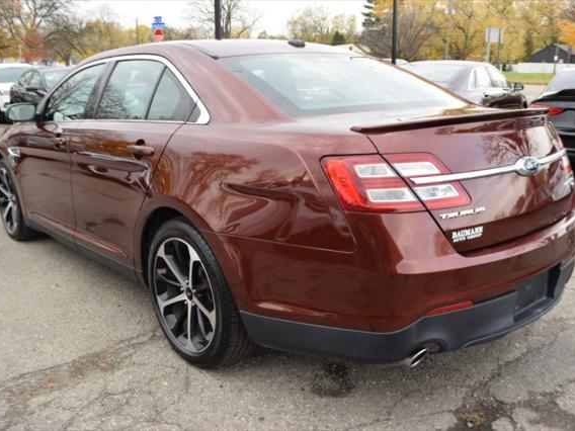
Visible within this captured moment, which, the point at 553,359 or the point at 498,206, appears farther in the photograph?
the point at 553,359

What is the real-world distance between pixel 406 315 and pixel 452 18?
56788 mm

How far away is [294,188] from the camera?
221 centimetres

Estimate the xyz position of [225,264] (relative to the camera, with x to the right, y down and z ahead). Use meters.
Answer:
(-0.27, 0.21, 2.49)

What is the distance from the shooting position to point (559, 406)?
251 centimetres

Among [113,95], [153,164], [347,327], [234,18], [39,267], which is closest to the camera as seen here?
[347,327]

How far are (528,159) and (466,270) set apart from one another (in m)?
0.61

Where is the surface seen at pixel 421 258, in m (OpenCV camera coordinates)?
(0.48, 0.15, 2.06)

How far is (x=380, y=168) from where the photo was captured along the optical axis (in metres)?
2.09

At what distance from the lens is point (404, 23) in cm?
3483

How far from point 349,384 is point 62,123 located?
259 centimetres

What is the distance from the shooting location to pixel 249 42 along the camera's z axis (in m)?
3.37

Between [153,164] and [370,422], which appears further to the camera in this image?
[153,164]

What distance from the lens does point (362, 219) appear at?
206 cm

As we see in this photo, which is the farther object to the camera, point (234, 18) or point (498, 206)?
point (234, 18)

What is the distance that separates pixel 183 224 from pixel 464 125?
4.35 feet

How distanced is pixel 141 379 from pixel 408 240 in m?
1.54

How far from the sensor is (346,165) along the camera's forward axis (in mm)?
2110

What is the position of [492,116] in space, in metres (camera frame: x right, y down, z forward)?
(0.84, -0.41, 2.37)

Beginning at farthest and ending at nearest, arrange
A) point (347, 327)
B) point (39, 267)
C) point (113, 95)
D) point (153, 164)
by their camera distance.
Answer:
point (39, 267) → point (113, 95) → point (153, 164) → point (347, 327)

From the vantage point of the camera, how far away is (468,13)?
54.4 metres

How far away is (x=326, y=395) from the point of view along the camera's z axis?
104 inches

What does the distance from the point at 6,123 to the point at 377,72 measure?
1589 centimetres
